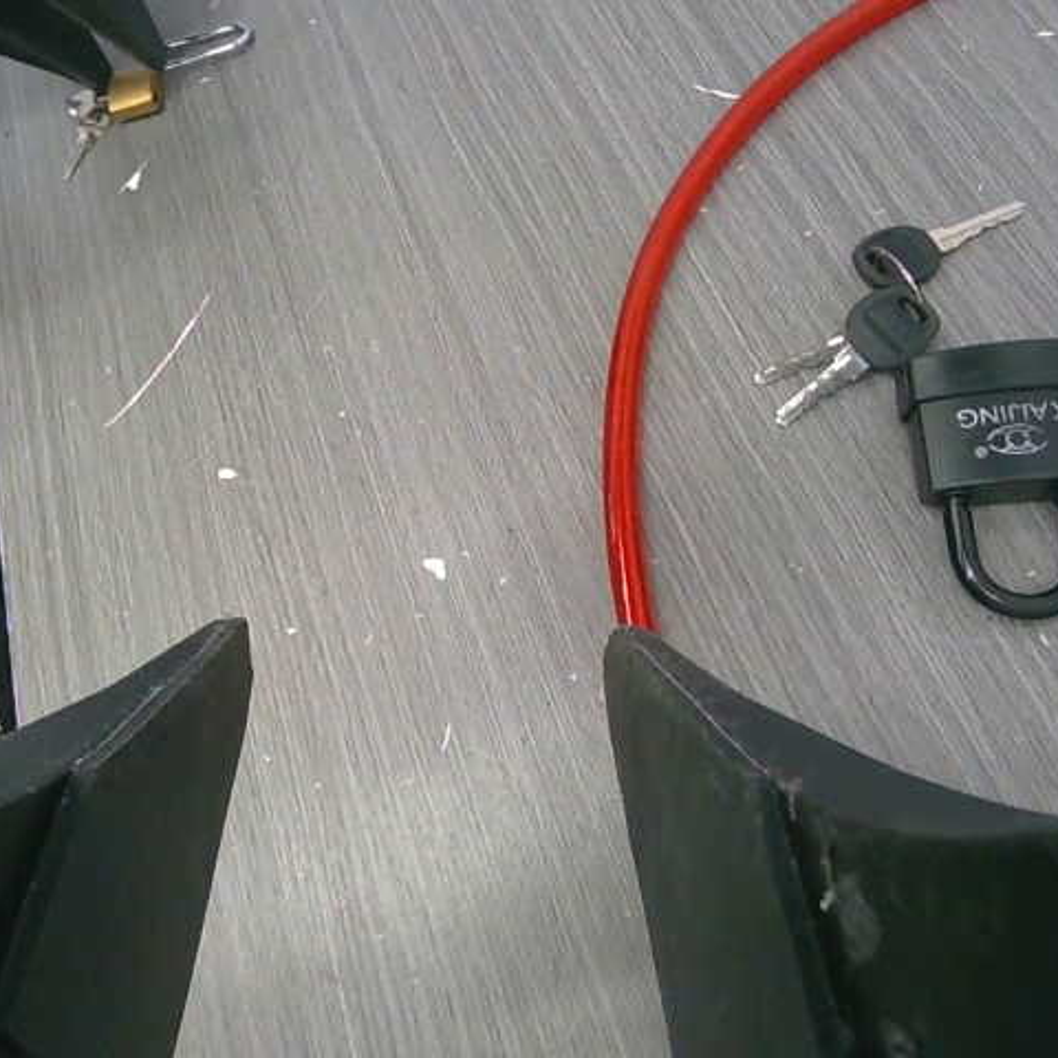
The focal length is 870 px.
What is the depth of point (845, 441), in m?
0.31
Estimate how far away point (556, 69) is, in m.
0.40
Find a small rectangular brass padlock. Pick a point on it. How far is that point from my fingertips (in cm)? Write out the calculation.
Where the fingertips would meet: at (425, 642), depth: about 14.9 cm
Small rectangular brass padlock: at (137, 89), depth: about 45.8 cm
Ahead = object depth - fingertip depth = 45.8 - 14.9 = 30.9 cm
Right of the fingertips: about -15.8 cm
Down from the fingertips: about -25.8 cm
Straight-line distance = sqrt(ahead^2 + right^2 + down^2) = sqrt(30.9^2 + (-15.8)^2 + (-25.8)^2) = 43.2 cm
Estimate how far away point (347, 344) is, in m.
0.38
